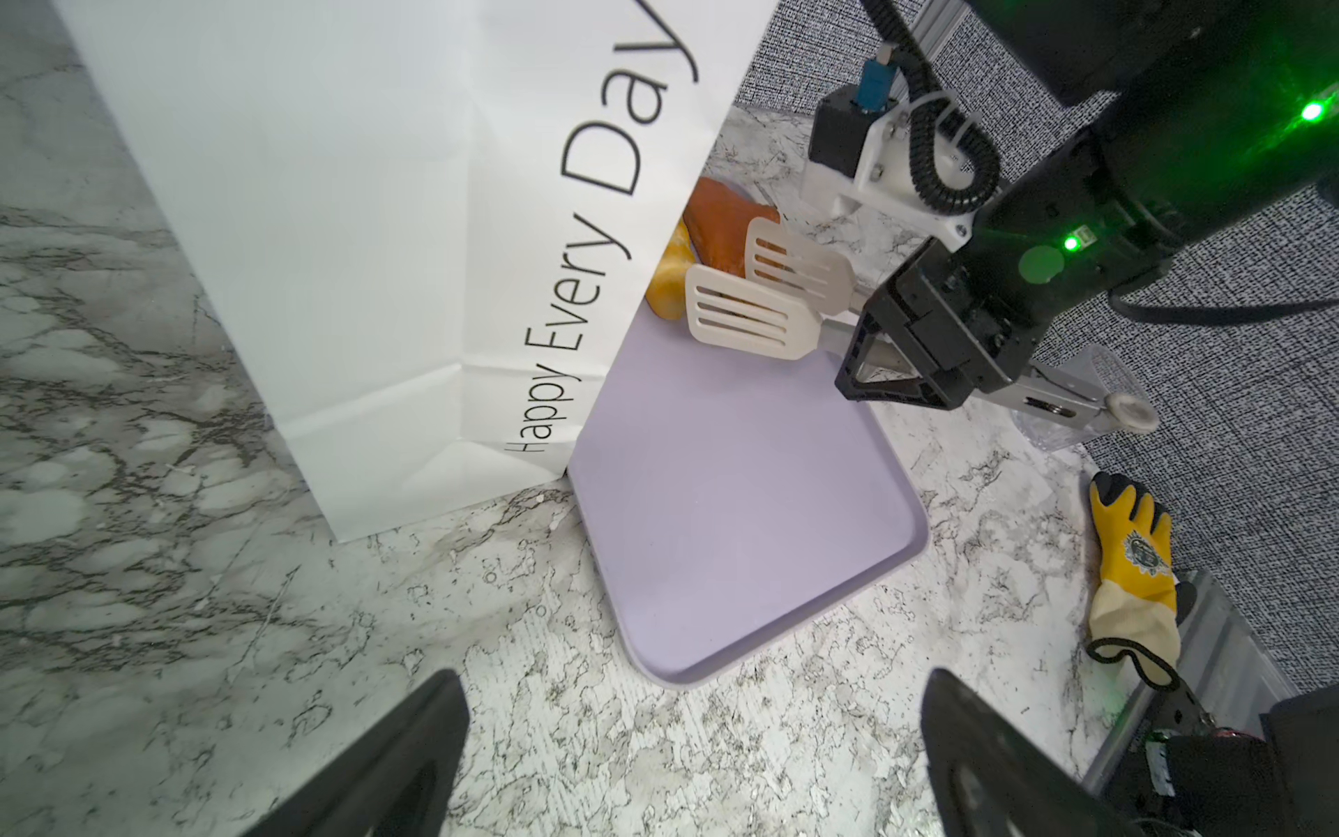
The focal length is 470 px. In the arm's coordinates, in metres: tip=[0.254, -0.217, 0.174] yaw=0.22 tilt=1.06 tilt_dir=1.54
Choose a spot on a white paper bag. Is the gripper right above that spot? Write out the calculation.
White paper bag: pixel (363, 217)
Where the gripper would land: (544, 720)
Error right in the image ≈ -0.082 m
Error up in the image ≈ 0.084 m
Image right, in the arm's axes = (cos(yaw), sin(yaw)) = (cos(0.22), sin(0.22)) = (0.976, 0.218)
Image up, in the arm's axes = (-sin(yaw), cos(yaw)) = (-0.218, 0.976)
Move = error right × image right + error up × image up = -0.082 × (0.976, 0.218) + 0.084 × (-0.218, 0.976) = (-0.098, 0.064) m
New position = tip + move = (0.254, -0.217) + (-0.098, 0.064) = (0.156, -0.153) m
Length of the move = √((-0.098)² + 0.064²) = 0.117 m
Lined up (within 0.02 m)? 0.117 ≥ 0.02, so no
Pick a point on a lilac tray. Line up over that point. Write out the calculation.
Lilac tray: pixel (724, 508)
Where the gripper would land: (544, 720)
Error right in the image ≈ 0.100 m
Error up in the image ≈ 0.115 m
Image right, in the arm's axes = (cos(yaw), sin(yaw)) = (cos(0.22), sin(0.22)) = (0.976, 0.218)
Image up, in the arm's axes = (-sin(yaw), cos(yaw)) = (-0.218, 0.976)
Move = error right × image right + error up × image up = 0.100 × (0.976, 0.218) + 0.115 × (-0.218, 0.976) = (0.073, 0.134) m
New position = tip + move = (0.254, -0.217) + (0.073, 0.134) = (0.327, -0.083) m
Length of the move = √(0.073² + 0.134²) = 0.153 m
Lined up to begin with (within 0.02 m)? 0.153 ≥ 0.02, so no
